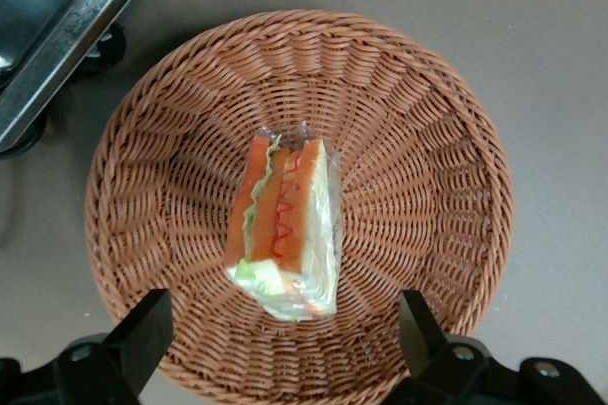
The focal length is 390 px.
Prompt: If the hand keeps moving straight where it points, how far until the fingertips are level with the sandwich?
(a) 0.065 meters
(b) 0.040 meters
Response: (b) 0.040 meters

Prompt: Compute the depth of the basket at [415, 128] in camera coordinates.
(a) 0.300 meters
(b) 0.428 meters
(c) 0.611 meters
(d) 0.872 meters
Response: (a) 0.300 meters

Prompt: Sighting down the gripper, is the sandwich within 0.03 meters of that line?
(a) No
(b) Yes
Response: (b) Yes

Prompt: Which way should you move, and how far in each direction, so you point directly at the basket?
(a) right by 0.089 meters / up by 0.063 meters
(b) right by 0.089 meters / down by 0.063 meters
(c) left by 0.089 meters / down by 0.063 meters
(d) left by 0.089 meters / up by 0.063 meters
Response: (a) right by 0.089 meters / up by 0.063 meters

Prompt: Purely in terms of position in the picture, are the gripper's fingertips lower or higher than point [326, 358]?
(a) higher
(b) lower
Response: (a) higher

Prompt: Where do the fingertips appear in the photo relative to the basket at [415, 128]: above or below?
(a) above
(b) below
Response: (b) below

